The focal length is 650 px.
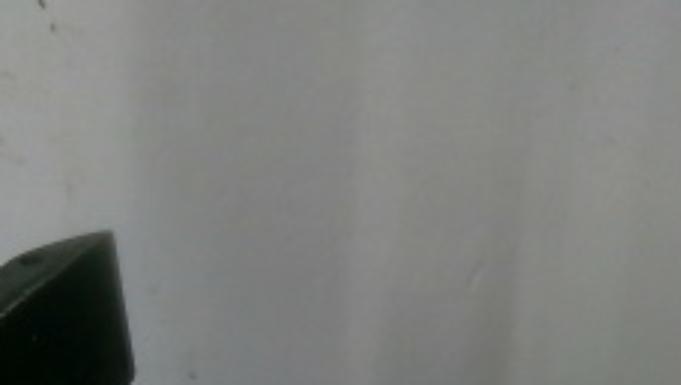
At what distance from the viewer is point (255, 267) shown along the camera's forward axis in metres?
0.212

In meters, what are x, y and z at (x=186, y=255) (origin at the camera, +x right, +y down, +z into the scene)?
(-0.050, 0.021, 0.215)

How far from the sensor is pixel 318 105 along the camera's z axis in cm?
20.2

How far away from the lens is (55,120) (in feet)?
0.709

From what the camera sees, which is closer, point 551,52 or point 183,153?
point 551,52

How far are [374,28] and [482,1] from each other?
0.107 ft

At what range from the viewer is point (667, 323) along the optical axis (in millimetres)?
194

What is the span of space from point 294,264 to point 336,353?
0.033 meters

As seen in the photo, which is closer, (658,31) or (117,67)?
(658,31)

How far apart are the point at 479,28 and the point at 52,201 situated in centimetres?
14.8

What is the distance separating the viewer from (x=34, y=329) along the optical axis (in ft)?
0.250

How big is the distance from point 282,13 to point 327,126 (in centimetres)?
3.6

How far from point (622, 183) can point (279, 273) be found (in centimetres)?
11.0

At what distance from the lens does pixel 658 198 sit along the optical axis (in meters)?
0.190

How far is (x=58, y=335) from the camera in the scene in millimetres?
80

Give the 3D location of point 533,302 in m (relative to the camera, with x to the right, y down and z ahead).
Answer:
(0.061, 0.035, 0.199)

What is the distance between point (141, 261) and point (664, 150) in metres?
0.168

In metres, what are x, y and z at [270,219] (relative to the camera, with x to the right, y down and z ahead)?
(-0.022, 0.009, 0.209)

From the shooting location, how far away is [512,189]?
19.6 centimetres

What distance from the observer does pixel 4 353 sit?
0.071m
